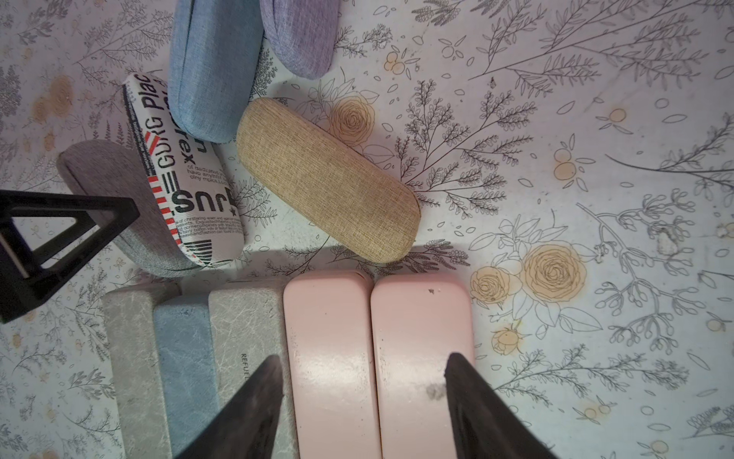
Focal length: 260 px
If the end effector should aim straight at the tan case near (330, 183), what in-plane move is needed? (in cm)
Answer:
Shift 2.5 centimeters left and 3.2 centimeters up.
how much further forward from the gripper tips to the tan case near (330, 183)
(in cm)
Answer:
Still 11.6 centimeters.
